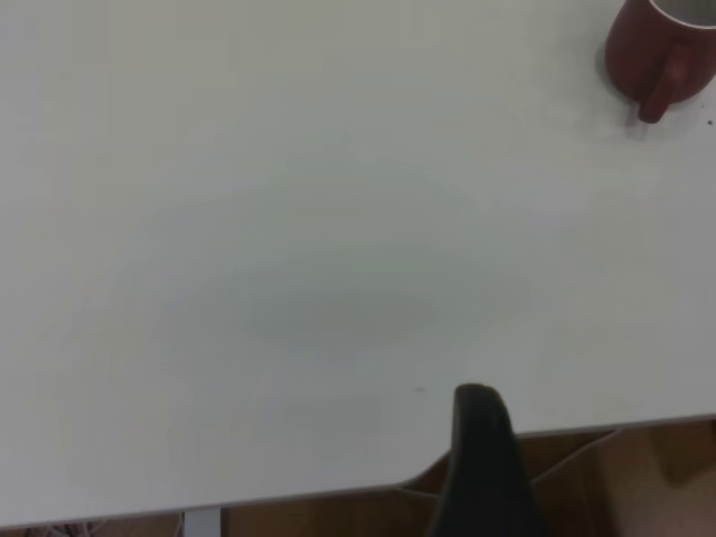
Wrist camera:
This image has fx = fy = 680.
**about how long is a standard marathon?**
a marathon is about 42.2 kilometers, or 26.2 miles.

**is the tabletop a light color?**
yes, it's white

**does the camera sit more than 67 centimetres from the red cup located at (655,52)**
no

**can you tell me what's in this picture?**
it's a view looking down at a mostly empty white tabletop with a dark red mug in the top right corner and a dark gripper finger poking in at the bottom.

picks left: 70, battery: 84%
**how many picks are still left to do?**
there are 70 picks left.

